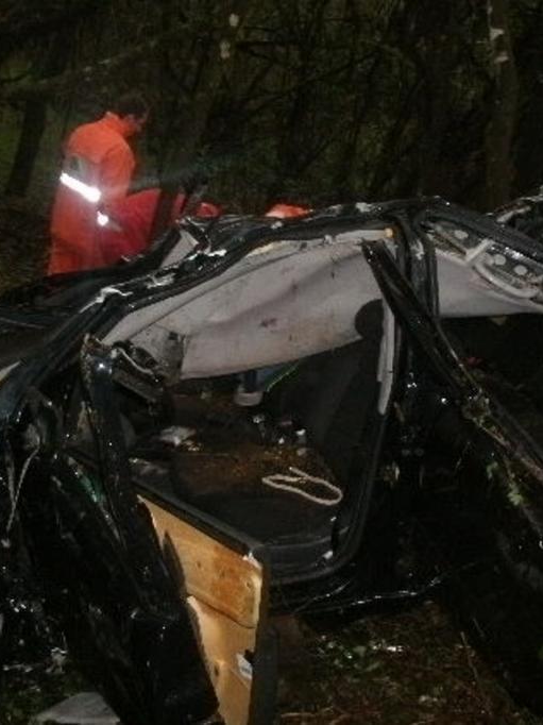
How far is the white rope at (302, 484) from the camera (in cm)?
418.8
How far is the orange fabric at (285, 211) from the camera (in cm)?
488.7
